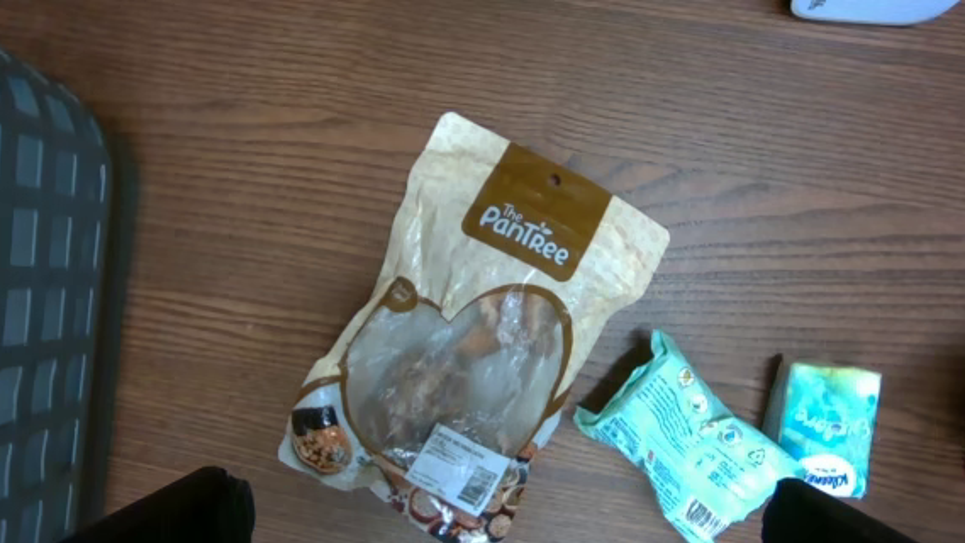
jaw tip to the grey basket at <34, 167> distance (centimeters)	28.0
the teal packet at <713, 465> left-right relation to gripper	right
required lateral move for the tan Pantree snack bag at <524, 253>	right
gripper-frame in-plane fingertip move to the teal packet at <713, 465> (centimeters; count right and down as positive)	12.0, 14.5
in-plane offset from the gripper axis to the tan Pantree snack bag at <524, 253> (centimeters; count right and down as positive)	1.3, 3.6
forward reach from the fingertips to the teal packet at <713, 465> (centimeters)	16.9
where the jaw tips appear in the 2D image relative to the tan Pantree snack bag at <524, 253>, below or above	below
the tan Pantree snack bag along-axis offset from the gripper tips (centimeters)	21.6
